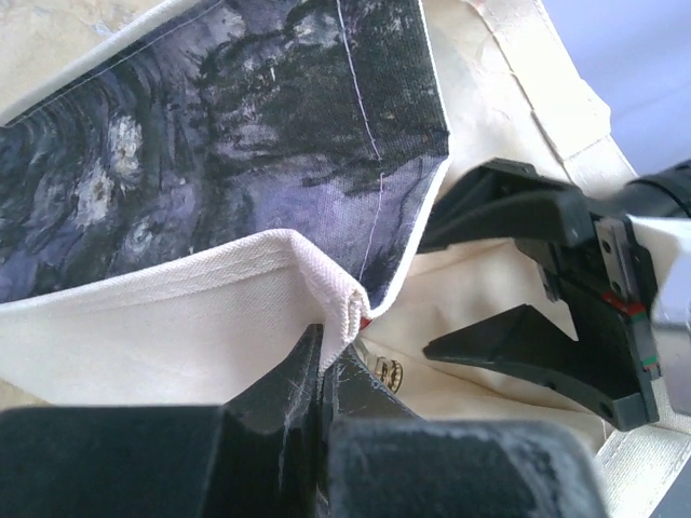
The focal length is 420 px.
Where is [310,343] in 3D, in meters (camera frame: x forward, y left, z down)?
(0.120, 0.012, 0.023)

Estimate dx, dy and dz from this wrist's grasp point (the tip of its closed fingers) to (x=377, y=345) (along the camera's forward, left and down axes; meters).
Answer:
(0.215, -0.031, 0.047)

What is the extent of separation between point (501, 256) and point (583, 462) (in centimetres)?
28.4

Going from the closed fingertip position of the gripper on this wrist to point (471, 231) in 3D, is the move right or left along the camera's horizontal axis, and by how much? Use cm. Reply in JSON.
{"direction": "right", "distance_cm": 6.7}

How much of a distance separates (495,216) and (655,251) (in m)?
0.062

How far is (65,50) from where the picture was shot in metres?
0.344

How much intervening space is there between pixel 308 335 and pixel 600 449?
0.217 m

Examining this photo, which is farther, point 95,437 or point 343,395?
point 343,395

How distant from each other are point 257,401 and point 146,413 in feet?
0.161

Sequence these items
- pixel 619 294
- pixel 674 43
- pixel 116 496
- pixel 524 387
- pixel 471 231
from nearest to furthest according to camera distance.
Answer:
pixel 116 496 < pixel 619 294 < pixel 471 231 < pixel 524 387 < pixel 674 43

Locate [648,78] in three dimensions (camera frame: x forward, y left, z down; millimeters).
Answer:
(527, -378, -234)

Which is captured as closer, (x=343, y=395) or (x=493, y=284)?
(x=343, y=395)

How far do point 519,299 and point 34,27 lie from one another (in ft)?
1.425

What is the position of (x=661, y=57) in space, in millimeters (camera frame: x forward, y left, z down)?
(503, -376, -248)

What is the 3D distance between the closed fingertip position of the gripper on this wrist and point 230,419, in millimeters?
110

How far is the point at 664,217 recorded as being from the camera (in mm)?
182

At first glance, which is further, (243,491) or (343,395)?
(343,395)

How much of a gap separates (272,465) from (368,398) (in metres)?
0.038

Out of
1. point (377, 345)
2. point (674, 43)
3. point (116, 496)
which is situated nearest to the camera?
point (116, 496)

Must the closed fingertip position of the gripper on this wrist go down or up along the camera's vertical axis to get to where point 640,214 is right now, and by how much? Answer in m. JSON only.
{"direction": "up", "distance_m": 0.046}

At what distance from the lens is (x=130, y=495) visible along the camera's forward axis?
2.9 centimetres

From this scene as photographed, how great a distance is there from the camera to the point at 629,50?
50.2 cm

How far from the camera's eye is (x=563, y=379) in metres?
0.206

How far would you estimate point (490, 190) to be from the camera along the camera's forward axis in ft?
0.709

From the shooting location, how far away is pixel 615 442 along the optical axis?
0.798ft

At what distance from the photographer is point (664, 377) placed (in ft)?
0.417

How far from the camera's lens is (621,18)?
473mm
